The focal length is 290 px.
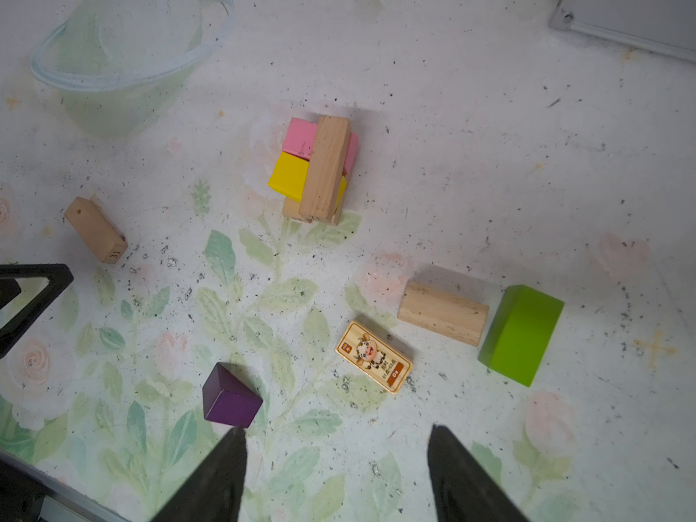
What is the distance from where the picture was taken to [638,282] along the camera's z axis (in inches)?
8.82

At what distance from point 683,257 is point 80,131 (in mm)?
579

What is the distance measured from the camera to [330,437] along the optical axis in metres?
0.246

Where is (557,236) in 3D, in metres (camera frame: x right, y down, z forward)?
(0.164, -0.017, 0.237)

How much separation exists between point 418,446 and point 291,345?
132mm

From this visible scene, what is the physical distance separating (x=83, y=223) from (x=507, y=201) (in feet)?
1.353

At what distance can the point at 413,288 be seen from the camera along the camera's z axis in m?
0.222

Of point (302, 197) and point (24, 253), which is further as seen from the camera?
point (24, 253)

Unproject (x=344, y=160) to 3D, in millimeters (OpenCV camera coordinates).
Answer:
(-4, -75, 239)

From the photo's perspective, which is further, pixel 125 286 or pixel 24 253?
pixel 24 253

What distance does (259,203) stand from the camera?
0.284m

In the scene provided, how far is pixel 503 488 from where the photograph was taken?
0.220 m

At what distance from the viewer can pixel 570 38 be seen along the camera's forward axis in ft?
0.834

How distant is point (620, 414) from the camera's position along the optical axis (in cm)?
21.5

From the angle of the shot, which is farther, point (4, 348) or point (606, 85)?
point (606, 85)

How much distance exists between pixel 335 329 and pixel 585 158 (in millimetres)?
238

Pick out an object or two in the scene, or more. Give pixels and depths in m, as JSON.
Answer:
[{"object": "tile", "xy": [373, 357], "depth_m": 0.234}]

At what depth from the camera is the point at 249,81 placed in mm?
302
